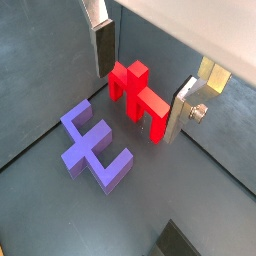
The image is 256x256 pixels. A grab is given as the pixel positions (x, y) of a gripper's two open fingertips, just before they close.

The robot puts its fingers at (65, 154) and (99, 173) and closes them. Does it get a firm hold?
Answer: No

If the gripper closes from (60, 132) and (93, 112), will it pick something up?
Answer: No

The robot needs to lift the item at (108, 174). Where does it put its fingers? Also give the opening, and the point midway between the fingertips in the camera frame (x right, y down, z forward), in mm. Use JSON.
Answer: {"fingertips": [[92, 126], [109, 156]], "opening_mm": 71, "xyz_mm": [-53, 18, 335]}

